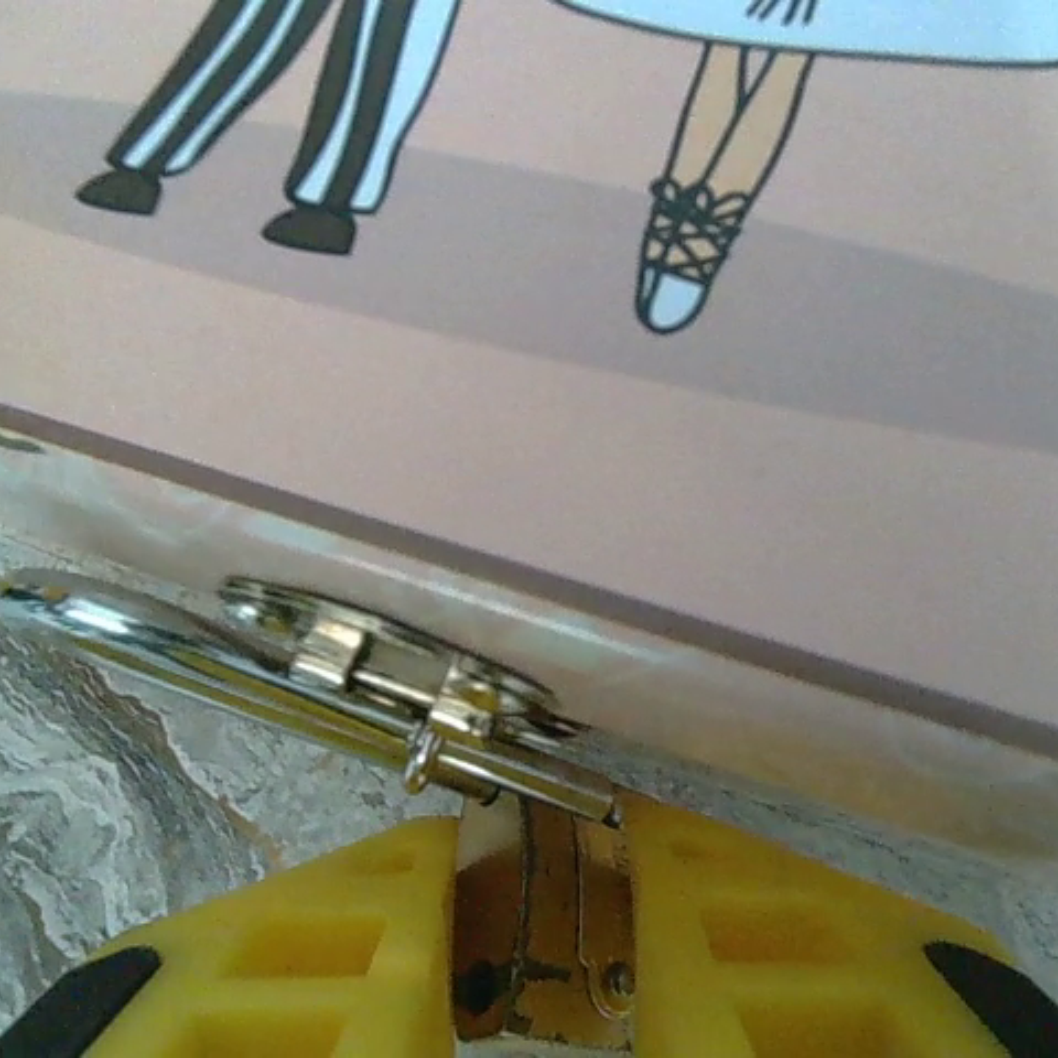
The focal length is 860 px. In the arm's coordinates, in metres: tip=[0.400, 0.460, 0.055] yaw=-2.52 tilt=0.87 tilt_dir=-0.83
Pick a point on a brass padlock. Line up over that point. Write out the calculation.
Brass padlock: pixel (541, 959)
Spot straight below the gripper: (542, 855)
Error right in the picture: about 0.001 m
Error up in the picture: about -0.009 m
Picture right, in the arm's axes = (cos(yaw), sin(yaw)) = (cos(-2.52), sin(-2.52)) = (-0.813, -0.582)
Picture up, in the arm's axes = (-sin(yaw), cos(yaw)) = (0.582, -0.813)
Move = error right * picture right + error up * picture up = 0.001 * (-0.813, -0.582) + (-0.009) * (0.582, -0.813) = (-0.006, 0.007) m
Goal = tip + move = (0.400, 0.460) + (-0.006, 0.007) = (0.394, 0.467) m
Length of the move = sqrt((-0.006)^2 + 0.007^2) = 0.009 m
Lined up already (within 0.02 m)? 0.009 < 0.02, so yes
